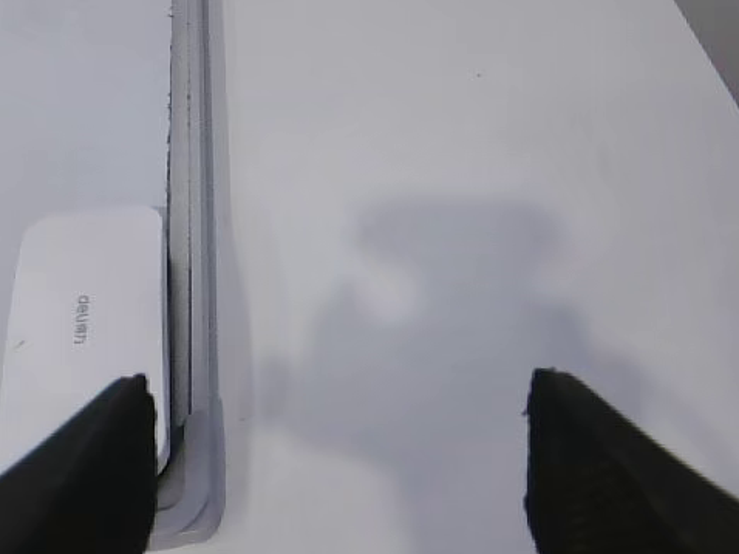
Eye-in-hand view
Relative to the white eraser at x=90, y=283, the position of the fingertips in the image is lower.
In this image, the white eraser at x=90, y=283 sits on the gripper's left.
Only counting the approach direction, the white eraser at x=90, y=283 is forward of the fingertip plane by 0.192m.
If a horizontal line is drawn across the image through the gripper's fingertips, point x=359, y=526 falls below it.
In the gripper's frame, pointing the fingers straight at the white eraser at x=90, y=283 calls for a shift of 0.102m to the left and 0.068m down.
